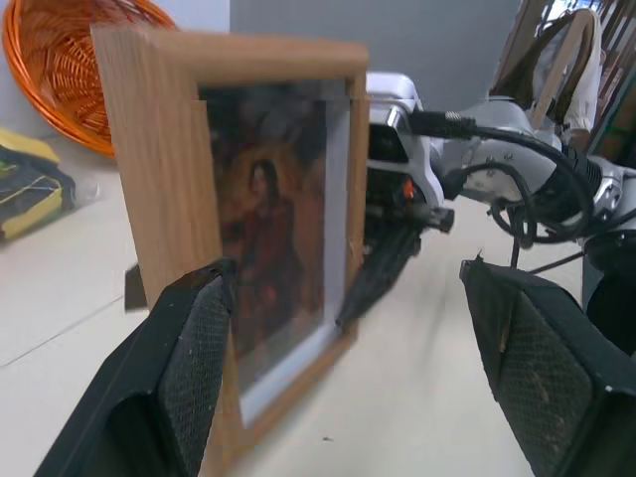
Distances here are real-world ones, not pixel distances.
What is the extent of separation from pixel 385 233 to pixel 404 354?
5.62 inches

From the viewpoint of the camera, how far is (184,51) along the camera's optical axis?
10.1 cm

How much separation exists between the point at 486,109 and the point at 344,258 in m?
0.17

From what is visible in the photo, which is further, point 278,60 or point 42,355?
point 42,355

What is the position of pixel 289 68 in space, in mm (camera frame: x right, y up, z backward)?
(-10, 61, -136)

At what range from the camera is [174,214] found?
4.45 inches

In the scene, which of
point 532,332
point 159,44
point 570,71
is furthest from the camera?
point 570,71

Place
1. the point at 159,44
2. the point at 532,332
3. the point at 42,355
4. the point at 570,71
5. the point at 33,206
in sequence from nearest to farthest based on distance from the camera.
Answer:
the point at 532,332 < the point at 159,44 < the point at 42,355 < the point at 33,206 < the point at 570,71

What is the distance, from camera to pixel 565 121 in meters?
0.97

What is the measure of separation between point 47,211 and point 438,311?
408mm

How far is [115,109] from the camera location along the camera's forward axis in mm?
116

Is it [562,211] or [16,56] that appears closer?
[562,211]

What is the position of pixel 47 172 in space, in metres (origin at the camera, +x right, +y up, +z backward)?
(-0.283, 0.072, -0.402)

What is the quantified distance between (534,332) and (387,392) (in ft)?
0.79

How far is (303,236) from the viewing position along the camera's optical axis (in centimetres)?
18.4

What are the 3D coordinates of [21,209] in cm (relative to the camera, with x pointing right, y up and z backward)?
(-28.8, 3.2, -37.3)

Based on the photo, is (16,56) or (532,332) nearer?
(532,332)

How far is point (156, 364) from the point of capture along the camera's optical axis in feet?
0.20

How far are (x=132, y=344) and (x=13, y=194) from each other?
40.4 cm

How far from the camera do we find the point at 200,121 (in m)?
0.11

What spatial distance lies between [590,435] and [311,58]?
0.14 metres

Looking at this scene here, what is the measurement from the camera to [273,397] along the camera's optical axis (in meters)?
0.18

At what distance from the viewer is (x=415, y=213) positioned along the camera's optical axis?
226 millimetres
